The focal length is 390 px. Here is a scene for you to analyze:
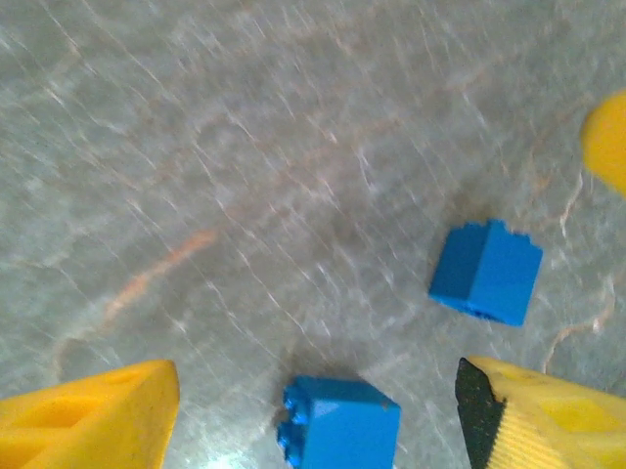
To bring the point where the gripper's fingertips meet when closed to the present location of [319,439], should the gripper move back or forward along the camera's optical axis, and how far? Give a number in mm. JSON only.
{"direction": "forward", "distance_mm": 53}

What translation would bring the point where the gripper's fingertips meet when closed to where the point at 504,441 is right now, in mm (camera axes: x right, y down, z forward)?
(35, 3, -24)

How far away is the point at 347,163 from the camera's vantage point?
0.190 metres

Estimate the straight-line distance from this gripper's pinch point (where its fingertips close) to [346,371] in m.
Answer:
0.097

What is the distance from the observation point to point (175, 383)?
0.316ft

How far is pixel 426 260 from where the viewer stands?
0.653 ft

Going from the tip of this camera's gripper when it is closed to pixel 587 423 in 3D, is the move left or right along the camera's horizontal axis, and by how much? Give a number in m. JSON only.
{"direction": "right", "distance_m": 0.049}

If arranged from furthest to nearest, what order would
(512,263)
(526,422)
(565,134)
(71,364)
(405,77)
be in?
1. (565,134)
2. (405,77)
3. (512,263)
4. (71,364)
5. (526,422)

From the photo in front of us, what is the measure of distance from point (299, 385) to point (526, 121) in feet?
0.634

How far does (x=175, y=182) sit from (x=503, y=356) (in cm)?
19.1

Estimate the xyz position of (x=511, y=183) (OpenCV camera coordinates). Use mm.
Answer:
(115, -30, 216)

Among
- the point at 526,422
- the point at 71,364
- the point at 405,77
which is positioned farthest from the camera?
the point at 405,77

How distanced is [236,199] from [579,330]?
0.690 feet

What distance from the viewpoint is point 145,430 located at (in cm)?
8.0

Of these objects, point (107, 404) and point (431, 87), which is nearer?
point (107, 404)

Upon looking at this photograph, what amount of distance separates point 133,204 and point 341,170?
0.096 meters

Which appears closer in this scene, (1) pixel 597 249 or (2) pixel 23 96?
(2) pixel 23 96

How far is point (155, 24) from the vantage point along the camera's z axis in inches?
6.69

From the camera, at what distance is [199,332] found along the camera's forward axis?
16.7cm

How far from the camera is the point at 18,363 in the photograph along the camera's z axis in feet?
0.488

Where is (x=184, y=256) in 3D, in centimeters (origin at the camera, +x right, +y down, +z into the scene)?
(-5.4, 0.9, 16.8)

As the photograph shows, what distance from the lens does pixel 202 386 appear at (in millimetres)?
166

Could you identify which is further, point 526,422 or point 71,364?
point 71,364

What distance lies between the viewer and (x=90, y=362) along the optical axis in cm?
15.5

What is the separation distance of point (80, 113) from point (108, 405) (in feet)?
0.445

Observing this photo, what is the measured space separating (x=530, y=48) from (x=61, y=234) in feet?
0.875

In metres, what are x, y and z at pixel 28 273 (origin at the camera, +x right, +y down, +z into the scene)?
(-0.111, 0.015, 0.152)
